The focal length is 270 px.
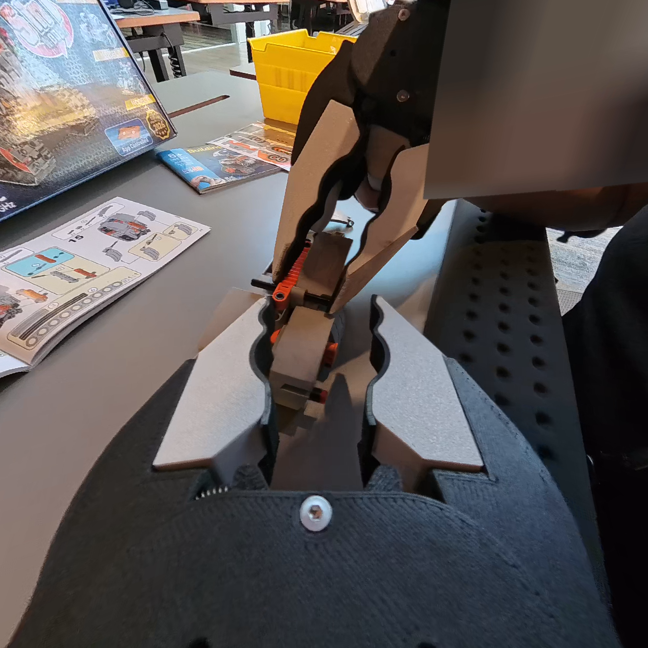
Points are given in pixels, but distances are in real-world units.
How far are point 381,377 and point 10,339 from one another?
0.249 m

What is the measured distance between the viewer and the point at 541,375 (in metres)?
0.180

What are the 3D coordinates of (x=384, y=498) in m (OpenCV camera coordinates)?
(0.012, 0.033, 0.052)

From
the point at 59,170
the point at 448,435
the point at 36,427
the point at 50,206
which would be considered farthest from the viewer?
the point at 50,206

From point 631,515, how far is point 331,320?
0.183 m

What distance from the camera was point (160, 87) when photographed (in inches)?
23.02

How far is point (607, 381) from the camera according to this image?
0.572 feet

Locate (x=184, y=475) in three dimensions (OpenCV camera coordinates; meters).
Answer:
(-0.031, 0.034, 0.060)

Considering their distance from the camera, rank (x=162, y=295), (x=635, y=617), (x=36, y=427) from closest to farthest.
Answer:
(x=635, y=617) → (x=36, y=427) → (x=162, y=295)

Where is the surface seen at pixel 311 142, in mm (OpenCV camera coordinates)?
(-7, -98, 147)

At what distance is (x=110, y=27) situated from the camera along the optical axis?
11.72 inches

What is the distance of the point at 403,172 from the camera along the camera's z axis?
14.2 cm

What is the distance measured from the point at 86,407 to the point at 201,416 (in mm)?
148

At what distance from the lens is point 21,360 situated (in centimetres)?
17.9

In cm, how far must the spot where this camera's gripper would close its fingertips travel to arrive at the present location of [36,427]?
18.1

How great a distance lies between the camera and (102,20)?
29.1cm

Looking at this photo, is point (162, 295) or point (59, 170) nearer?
point (162, 295)

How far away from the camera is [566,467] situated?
0.145 meters

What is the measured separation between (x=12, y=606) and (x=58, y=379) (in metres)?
0.110

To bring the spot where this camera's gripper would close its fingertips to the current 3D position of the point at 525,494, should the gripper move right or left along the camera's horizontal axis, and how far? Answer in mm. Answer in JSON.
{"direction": "right", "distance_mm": 42}

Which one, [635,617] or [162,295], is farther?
[162,295]

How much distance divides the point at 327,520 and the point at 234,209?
33.0cm

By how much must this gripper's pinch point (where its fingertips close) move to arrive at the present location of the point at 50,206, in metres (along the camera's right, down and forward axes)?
(-0.290, -0.110, 0.136)

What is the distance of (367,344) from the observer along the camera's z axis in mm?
211

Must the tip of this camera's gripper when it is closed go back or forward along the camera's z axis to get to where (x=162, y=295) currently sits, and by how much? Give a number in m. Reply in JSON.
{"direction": "forward", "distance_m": 0.073}

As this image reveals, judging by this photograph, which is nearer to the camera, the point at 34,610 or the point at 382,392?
the point at 34,610

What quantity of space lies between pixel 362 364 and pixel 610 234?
7.511 ft
